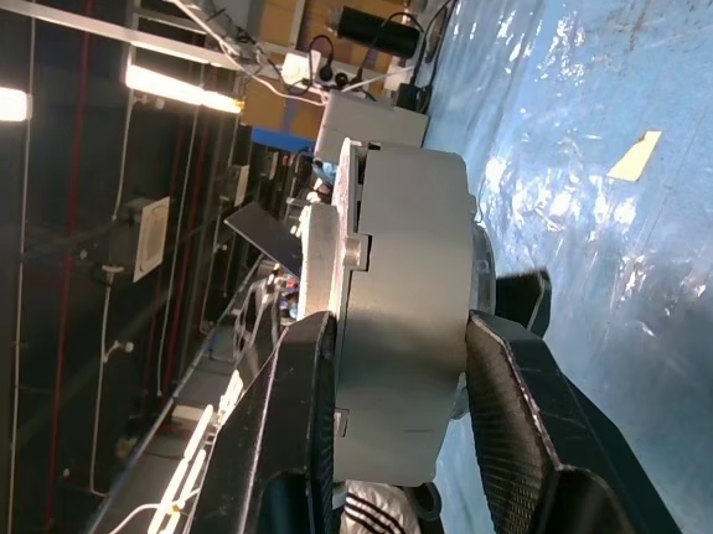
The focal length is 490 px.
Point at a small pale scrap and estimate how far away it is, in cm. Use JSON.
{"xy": [629, 167], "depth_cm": 22.8}
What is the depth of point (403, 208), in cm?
9.9
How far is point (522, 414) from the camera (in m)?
0.067
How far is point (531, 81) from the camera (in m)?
0.377
